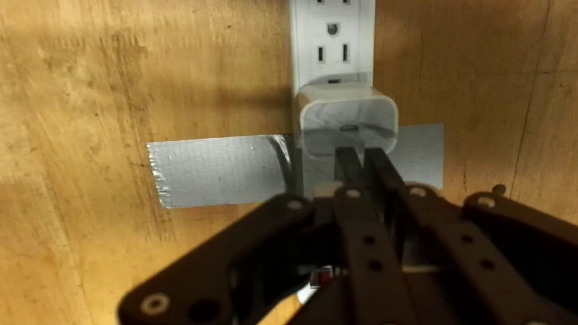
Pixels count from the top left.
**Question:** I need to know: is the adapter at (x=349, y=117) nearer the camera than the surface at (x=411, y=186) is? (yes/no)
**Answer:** no

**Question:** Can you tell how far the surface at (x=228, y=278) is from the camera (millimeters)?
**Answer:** Close to 89 millimeters.

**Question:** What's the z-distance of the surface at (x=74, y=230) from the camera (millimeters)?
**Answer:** Its depth is about 275 millimeters.

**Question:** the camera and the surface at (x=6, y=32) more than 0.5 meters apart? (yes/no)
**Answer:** no

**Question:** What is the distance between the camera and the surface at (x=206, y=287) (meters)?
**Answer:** Approximately 0.086 meters.

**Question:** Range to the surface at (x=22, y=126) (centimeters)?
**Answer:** Roughly 24.7 centimeters from the viewpoint.

